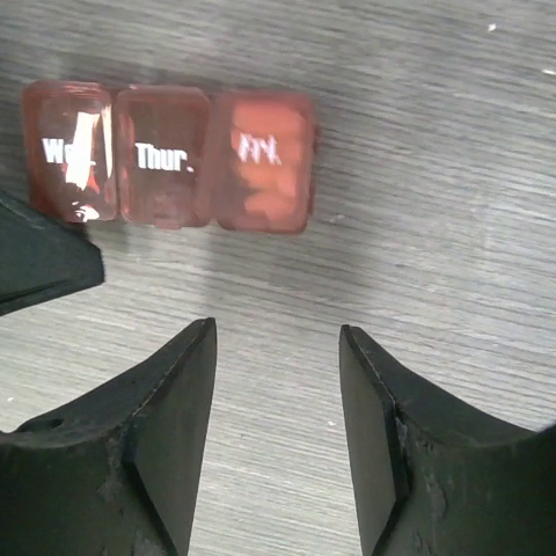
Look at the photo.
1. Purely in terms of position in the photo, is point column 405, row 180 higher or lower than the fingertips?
higher
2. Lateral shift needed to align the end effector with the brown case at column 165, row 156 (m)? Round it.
0.03 metres to the left
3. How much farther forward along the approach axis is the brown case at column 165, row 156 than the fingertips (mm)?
roughly 33 millimetres
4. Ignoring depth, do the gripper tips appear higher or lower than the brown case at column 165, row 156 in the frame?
lower
